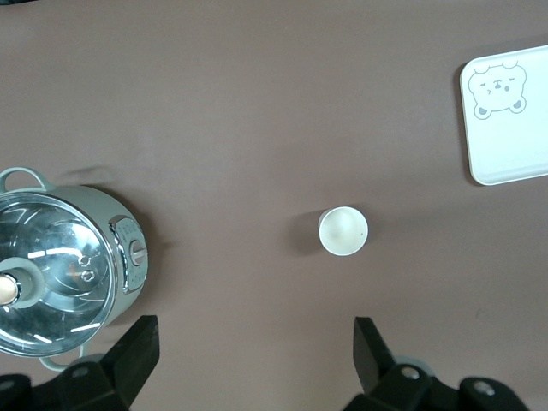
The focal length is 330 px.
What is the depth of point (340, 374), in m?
0.63
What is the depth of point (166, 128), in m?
0.58
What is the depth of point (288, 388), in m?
0.63
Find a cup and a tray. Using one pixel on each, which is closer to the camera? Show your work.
Cup: at (343, 227), depth ≈ 51.5 cm
Tray: at (503, 86), depth ≈ 57.8 cm
Comparison: 51.5 < 57.8
Closer: cup
